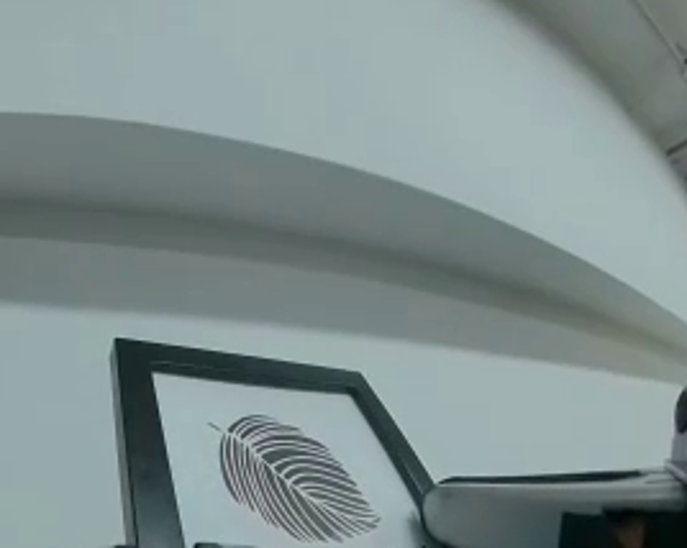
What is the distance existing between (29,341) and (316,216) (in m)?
0.426

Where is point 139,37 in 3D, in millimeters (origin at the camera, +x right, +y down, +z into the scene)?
(-231, -328, 439)

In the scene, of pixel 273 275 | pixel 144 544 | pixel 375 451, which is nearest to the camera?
pixel 144 544

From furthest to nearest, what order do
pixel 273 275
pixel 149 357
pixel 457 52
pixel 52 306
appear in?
pixel 457 52 > pixel 273 275 > pixel 52 306 > pixel 149 357

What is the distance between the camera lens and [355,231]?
0.630m

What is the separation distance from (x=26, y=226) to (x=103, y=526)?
1.323 ft

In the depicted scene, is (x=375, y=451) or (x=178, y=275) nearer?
(x=375, y=451)

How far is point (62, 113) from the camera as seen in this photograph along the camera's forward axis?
0.321m

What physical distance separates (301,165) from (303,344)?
24.3 cm

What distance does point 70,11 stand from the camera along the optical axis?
40.6 cm

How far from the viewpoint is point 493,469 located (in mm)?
696

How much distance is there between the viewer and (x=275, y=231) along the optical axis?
1.954 feet

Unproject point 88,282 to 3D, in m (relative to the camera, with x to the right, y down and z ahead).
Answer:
(-0.309, 0.000, 0.411)

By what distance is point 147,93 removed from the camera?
39.3cm

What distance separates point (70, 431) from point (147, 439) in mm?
334

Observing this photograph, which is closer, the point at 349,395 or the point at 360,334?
the point at 349,395

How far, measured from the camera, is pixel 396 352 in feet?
2.145

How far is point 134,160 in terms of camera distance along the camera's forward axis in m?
0.401

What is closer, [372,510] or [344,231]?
[372,510]

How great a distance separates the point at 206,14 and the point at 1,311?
1.740ft

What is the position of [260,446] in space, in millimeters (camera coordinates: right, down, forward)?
(-29, 67, 140)

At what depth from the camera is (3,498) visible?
0.819ft

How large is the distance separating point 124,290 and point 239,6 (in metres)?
0.508
